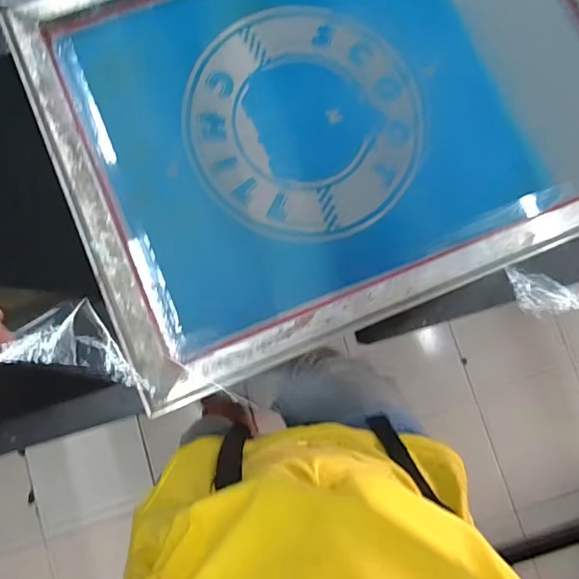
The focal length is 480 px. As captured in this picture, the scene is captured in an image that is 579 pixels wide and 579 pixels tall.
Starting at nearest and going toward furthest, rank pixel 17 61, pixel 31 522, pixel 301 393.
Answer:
1. pixel 17 61
2. pixel 301 393
3. pixel 31 522

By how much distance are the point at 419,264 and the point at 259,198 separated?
18.5cm

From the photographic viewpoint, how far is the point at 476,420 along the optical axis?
150.9 centimetres

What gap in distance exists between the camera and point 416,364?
1588 millimetres

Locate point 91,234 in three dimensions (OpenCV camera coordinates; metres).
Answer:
(-0.205, -0.058, 0.467)

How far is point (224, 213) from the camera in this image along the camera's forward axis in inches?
20.02

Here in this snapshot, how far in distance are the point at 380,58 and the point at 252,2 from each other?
16.4 cm

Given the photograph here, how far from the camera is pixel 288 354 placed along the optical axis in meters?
0.50

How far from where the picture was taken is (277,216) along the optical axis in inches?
20.56

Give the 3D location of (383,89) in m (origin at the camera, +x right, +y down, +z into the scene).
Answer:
(0.105, -0.235, 0.552)

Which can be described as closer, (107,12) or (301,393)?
(107,12)

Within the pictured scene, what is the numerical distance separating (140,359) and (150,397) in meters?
0.04

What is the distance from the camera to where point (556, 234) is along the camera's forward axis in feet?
1.80

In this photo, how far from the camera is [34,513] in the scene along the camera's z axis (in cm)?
130.3

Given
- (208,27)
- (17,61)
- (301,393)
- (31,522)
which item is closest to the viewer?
(17,61)

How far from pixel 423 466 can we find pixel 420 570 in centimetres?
28.1

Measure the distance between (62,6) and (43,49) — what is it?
0.05 meters

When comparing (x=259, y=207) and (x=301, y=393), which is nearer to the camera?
(x=259, y=207)

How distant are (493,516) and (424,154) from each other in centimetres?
128.6

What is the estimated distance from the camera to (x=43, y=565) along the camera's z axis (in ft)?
4.26

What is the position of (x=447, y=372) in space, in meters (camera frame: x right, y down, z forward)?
(0.465, 0.240, 1.536)

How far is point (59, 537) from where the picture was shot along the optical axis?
1310 millimetres
